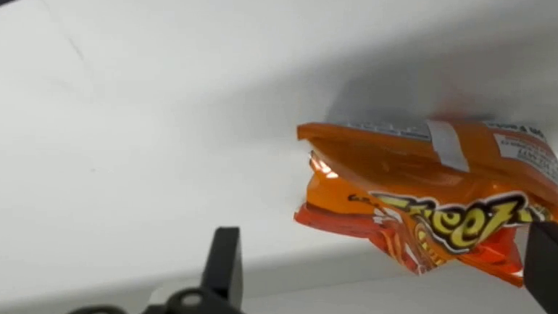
depth to the crinkled orange snack packet located at (438, 175) = 182 millimetres
depth to the surface at (20, 137) = 215 millimetres
depth to the surface at (243, 201) = 280 millimetres
depth to the surface at (194, 181) = 258 millimetres
